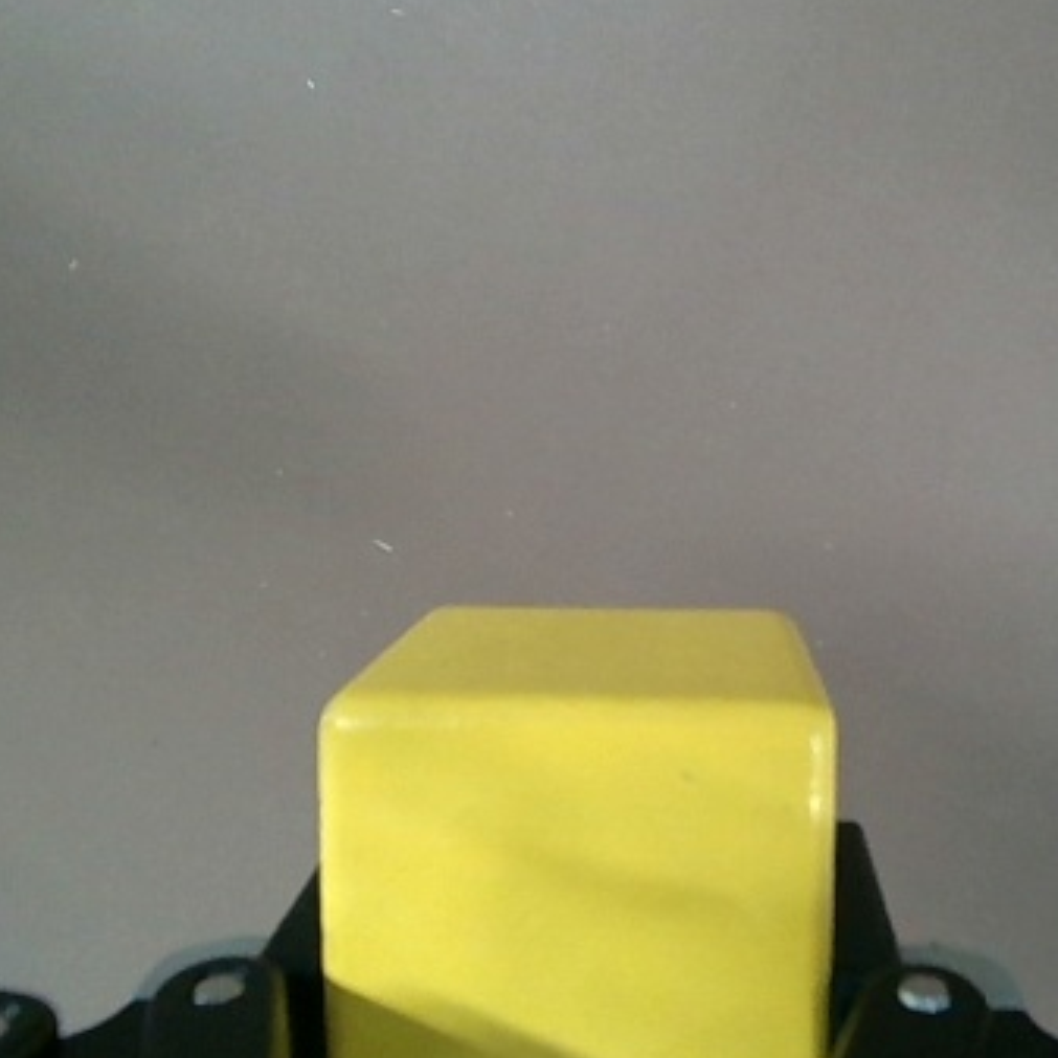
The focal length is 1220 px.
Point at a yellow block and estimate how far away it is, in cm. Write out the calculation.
Location: (582, 802)
Endpoints: (324, 897), (830, 897)
Size in the image = 830 - 324 = 506 px
Real size: about 4.9 cm
Depth = focal length * real size / size in the image = 1220 * 4.9 / 506 = 11.8 cm
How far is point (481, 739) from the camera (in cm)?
11.5
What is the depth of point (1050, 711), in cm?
38.7
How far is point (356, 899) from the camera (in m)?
0.116
